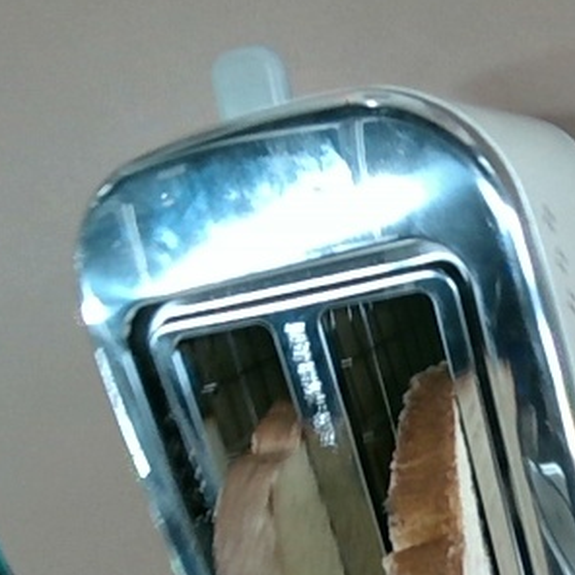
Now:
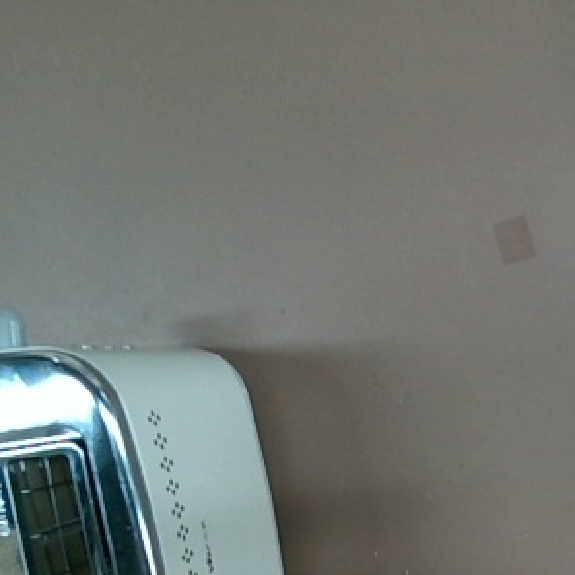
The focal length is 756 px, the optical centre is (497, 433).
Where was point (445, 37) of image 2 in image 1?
out of view
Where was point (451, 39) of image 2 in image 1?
out of view
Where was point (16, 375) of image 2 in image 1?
[327, 146]
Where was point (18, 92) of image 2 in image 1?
out of view
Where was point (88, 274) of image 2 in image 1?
[332, 15]
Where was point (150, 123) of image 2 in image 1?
out of view
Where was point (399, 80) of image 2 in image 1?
out of view
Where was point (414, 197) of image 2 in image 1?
out of view
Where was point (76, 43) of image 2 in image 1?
out of view
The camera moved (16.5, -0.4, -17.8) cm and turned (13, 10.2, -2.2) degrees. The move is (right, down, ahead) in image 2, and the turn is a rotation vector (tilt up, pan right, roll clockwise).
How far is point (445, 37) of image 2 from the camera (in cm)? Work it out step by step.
In image 1: out of view, so can't triangulate
Estimated depth ≈ 52.2 cm
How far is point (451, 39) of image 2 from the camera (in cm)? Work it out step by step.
In image 1: out of view, so can't triangulate
Estimated depth ≈ 52.2 cm
